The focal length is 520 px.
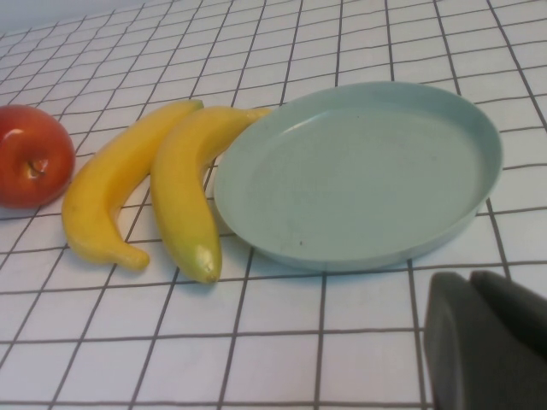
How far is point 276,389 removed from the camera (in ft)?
0.815

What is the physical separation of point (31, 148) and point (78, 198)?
72 millimetres

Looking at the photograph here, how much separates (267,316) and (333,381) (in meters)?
0.054

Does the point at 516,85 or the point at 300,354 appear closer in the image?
the point at 300,354

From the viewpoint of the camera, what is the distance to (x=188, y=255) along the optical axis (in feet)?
0.961

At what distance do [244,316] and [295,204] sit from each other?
0.085 metres

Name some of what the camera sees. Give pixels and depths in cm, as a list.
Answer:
- apple [33,166]: 40.0 cm
- blue-green plate [359,171]: 33.9 cm

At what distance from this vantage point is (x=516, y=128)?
0.343 metres

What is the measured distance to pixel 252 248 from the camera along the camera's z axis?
1.051 feet

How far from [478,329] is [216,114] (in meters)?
0.328

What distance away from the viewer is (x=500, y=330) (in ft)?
0.291

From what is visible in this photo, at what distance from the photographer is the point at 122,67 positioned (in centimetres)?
59.9

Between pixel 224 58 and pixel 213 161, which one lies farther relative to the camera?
pixel 224 58

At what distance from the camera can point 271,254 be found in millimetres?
291

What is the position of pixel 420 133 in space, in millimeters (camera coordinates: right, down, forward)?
(100, -56, 351)

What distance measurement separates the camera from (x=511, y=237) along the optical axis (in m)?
0.277

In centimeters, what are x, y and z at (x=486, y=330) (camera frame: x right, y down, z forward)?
(3.6, 1.9, 8.8)
